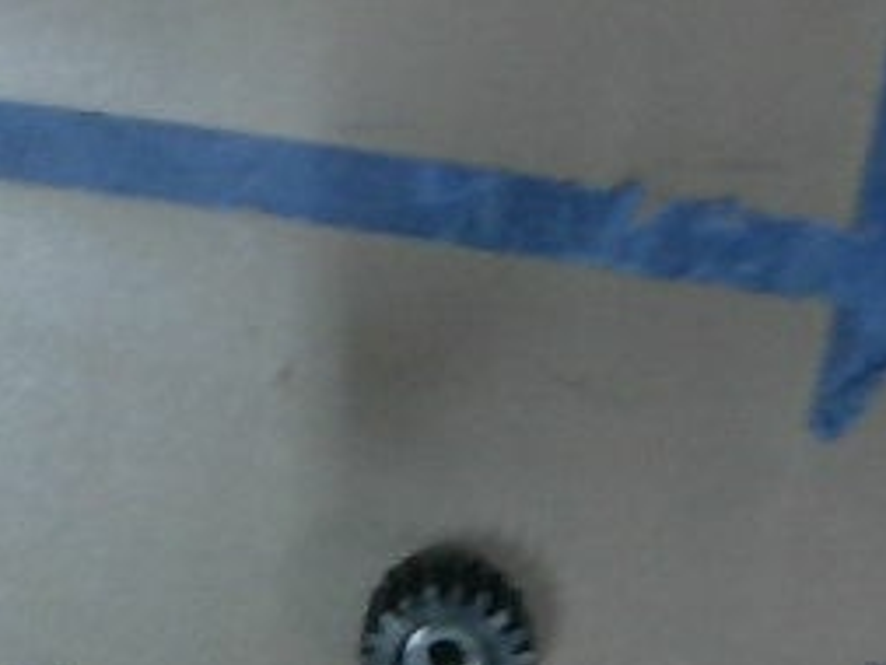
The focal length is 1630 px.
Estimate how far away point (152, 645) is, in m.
0.215
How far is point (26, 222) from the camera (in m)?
0.205
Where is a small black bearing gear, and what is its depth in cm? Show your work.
Location: (446, 621)
Edge pixels: (362, 647), (534, 647)
Span in pixels = 534 − 362 = 172 px
Real span ≈ 2.1 cm
Distance = focal length × real span / span in pixels = 1630 × 2.1 / 172 = 19.9 cm
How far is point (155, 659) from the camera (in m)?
0.215
